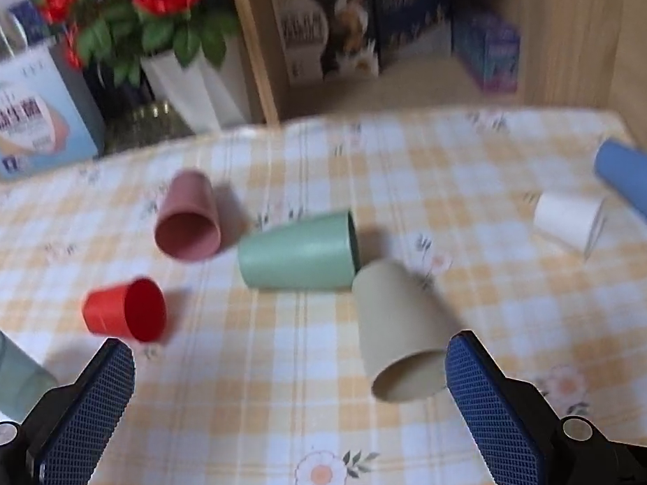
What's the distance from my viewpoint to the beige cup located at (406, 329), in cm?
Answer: 28.9 cm.
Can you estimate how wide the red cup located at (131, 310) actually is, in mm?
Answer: Around 51 mm, I'd say.
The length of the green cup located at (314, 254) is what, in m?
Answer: Best guess, 0.110 m.
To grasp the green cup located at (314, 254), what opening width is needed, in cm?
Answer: The green cup located at (314, 254): about 6.2 cm.
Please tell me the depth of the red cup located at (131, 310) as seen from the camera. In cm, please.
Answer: The red cup located at (131, 310) sits about 37.8 cm away.
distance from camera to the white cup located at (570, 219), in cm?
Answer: That's 35.2 cm.
